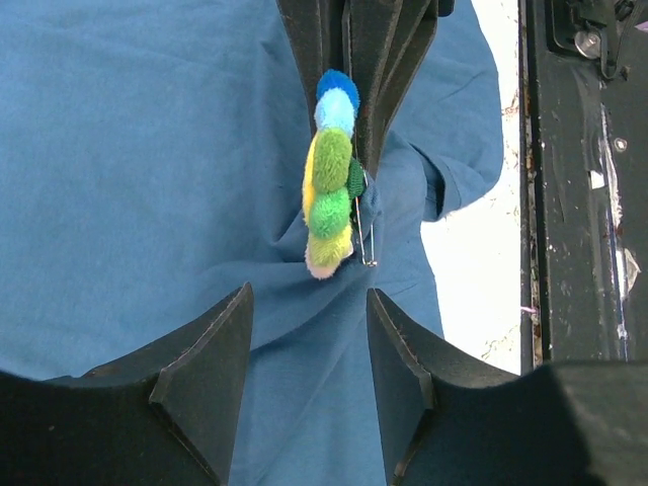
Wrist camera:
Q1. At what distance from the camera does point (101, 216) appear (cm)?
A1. 23.0

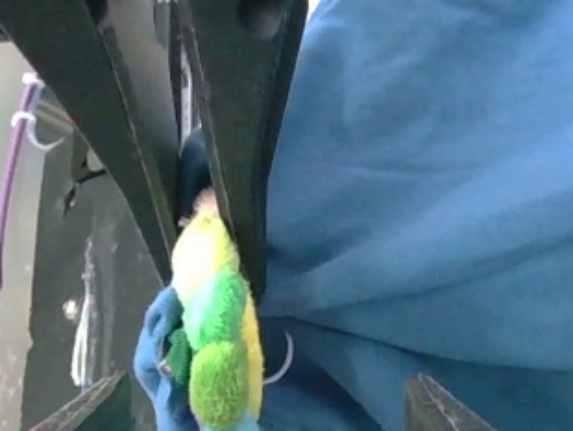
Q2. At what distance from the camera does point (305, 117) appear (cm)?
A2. 24.0

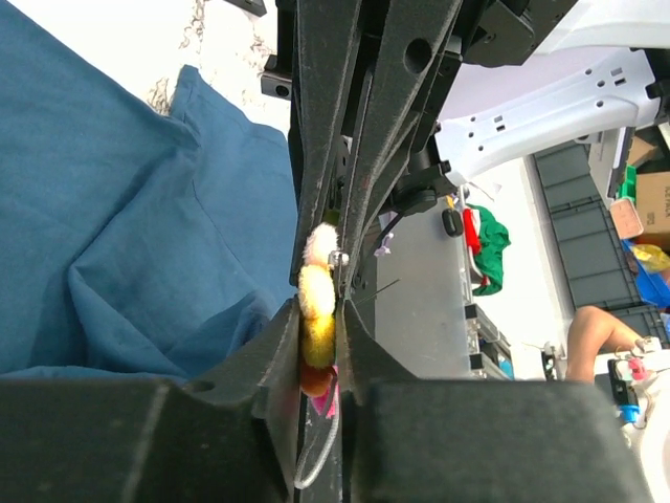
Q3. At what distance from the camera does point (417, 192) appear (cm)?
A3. 46.8

